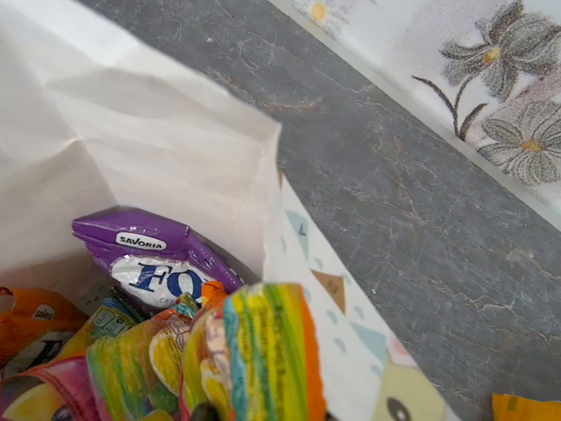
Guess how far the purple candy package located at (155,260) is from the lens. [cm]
The purple candy package located at (155,260) sits 17.8 centimetres from the camera.
